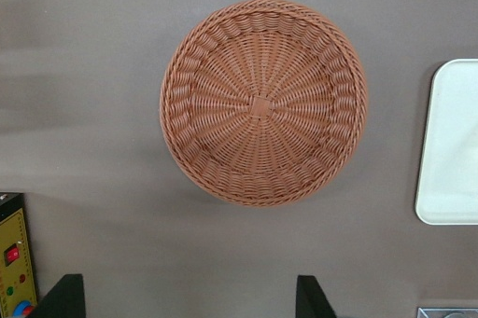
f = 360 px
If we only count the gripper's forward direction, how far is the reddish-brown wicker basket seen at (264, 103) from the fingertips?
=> 0.402m
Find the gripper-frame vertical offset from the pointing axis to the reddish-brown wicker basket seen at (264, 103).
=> up 0.079m
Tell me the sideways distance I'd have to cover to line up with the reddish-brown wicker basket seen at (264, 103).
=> right 0.082m
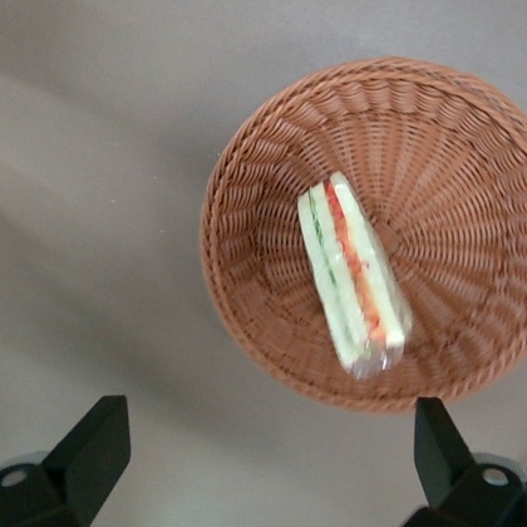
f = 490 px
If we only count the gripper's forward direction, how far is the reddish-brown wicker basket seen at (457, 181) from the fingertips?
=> 0.252m
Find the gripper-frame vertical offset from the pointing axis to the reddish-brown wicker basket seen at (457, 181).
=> up 0.066m
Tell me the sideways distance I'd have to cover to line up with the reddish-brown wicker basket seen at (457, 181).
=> right 0.134m
